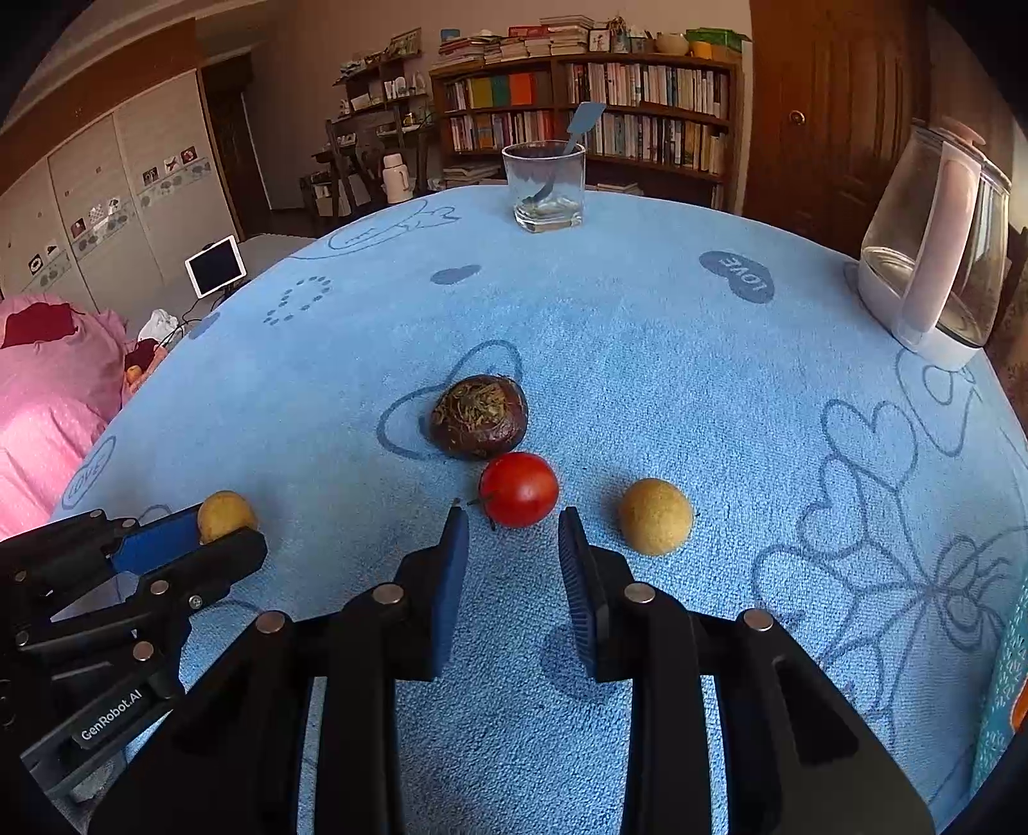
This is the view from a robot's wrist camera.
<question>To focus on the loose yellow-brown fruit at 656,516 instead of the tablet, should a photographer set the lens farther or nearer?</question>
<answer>nearer</answer>
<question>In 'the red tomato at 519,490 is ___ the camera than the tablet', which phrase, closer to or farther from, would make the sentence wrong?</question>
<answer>farther from</answer>
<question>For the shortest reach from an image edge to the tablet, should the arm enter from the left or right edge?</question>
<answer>left</answer>
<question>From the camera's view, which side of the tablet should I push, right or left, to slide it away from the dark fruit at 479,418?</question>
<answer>right</answer>
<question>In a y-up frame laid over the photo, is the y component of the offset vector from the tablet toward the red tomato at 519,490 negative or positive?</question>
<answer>negative</answer>
